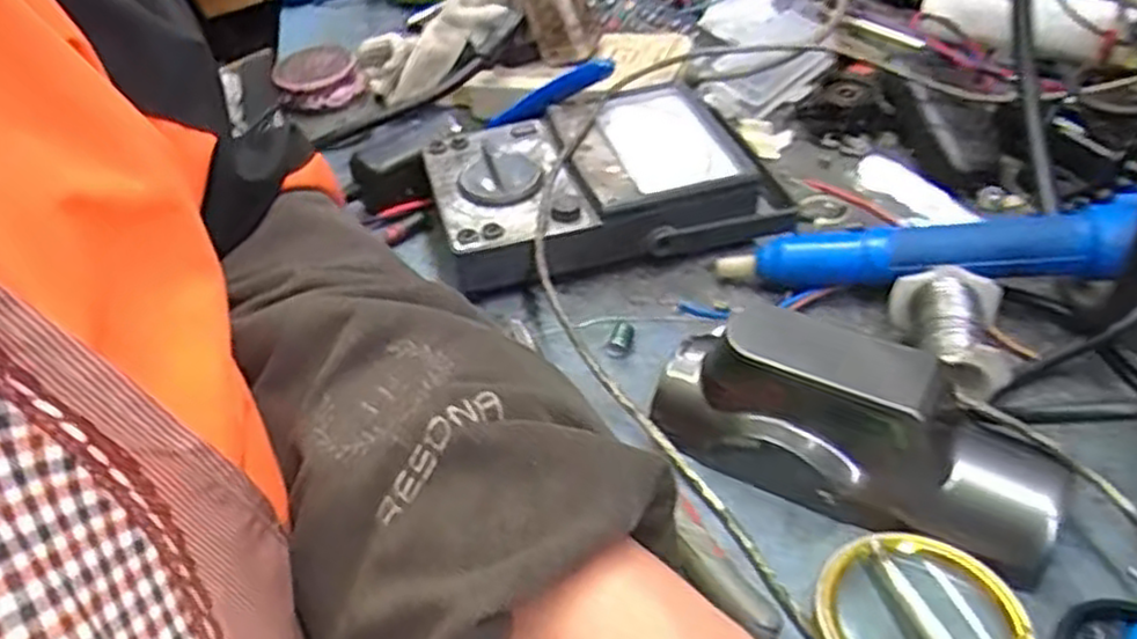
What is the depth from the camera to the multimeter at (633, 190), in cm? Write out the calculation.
Opposite edges: (448, 268), (789, 201)
Actual span across the view ≈ 19.6 cm
Span in pixels = √((789 - 448)² + (268 - 201)²) = 348 px
Focal length ≈ 840 px
Distance from the camera = focal length × actual span / span in pixels = 840 × 19.6 / 348 = 47.3 cm
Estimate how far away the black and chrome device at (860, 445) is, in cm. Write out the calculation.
Opposite edges: (671, 359), (1068, 505)
Actual span across the view ≈ 16.5 cm
Span in pixels = √((1068 - 671)² + (505 - 359)²) = 423 px
Distance from the camera = focal length × actual span / span in pixels = 840 × 16.5 / 423 = 32.8 cm
